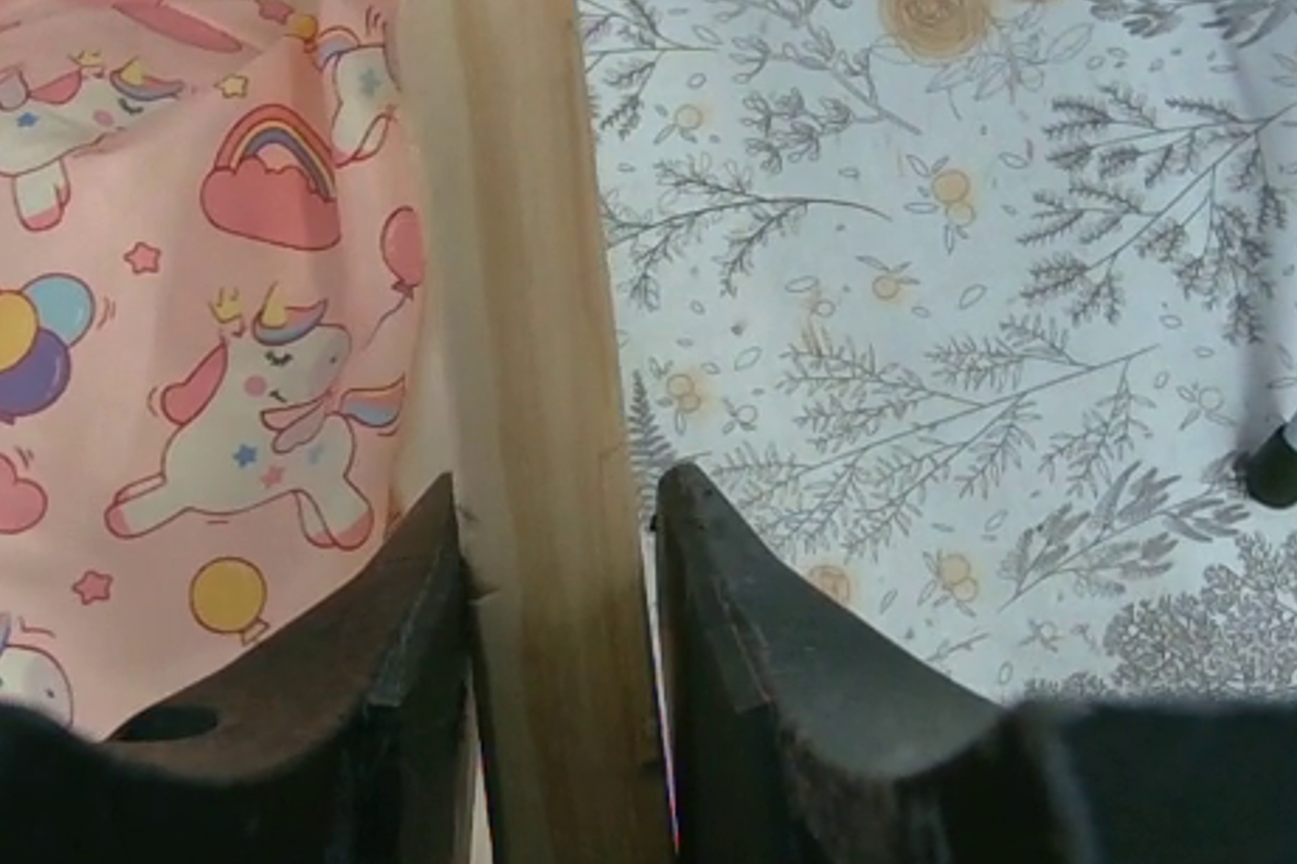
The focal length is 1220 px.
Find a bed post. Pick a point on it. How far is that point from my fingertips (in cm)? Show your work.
Where the fingertips would meet: at (578, 496), depth ≈ 14.9 cm
Bed post: at (488, 15), depth ≈ 11.8 cm
Forward = object depth − fingertip depth = 11.8 − 14.9 = -3.1 cm
Right of the fingertips ≈ -0.9 cm
Down from the fingertips ≈ -5.0 cm
Total distance = √(forward² + right² + down²) = √((-3.1)² + (-0.9)² + (-5.0)²) = 6.0 cm
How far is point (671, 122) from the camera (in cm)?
42.5
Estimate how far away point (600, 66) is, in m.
0.43
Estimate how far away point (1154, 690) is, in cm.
39.9
